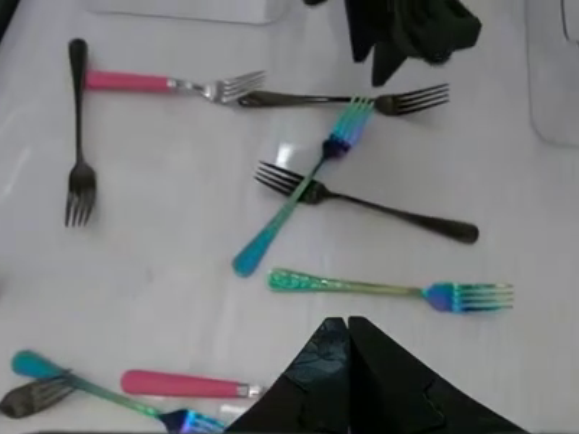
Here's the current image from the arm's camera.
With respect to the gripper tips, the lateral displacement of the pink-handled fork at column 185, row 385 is 0.101 m left.
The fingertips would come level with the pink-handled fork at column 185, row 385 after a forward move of 0.225 m.
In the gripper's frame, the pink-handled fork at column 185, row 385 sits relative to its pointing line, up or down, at 0.166 m down.
